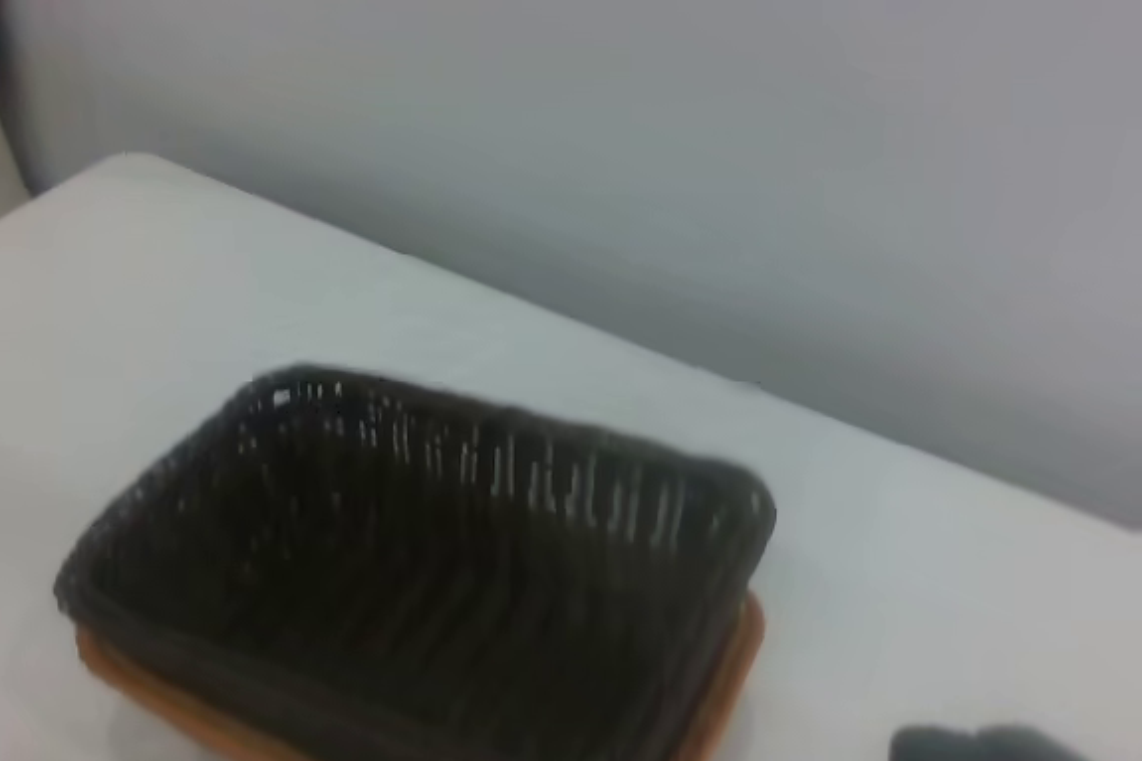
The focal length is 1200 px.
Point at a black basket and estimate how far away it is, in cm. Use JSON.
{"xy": [429, 577], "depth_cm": 68.2}
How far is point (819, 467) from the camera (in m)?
0.752
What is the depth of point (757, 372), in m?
0.863
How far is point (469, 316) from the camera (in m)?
0.861
